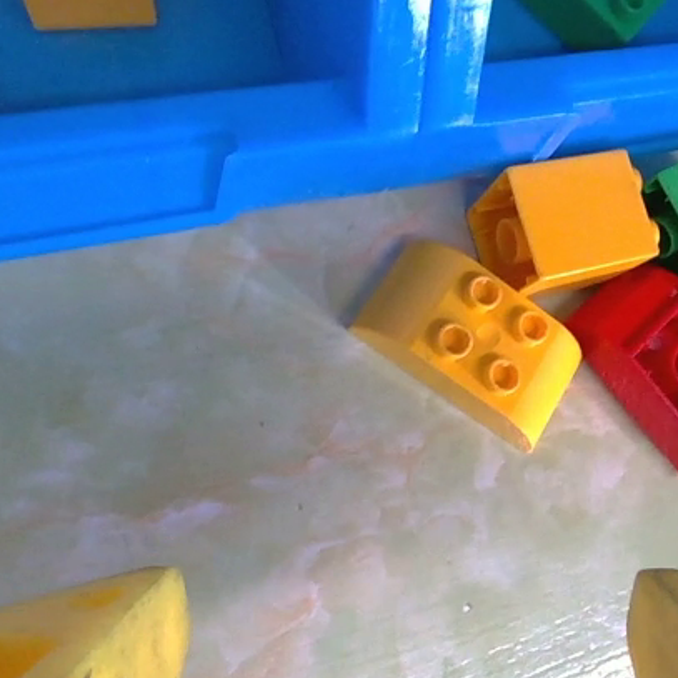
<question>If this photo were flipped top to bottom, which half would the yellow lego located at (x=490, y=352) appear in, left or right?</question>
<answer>right</answer>
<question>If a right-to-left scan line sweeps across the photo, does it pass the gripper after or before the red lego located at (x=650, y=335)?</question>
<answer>after</answer>
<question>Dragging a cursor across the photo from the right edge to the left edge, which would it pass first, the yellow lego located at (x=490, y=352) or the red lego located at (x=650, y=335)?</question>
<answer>the red lego</answer>
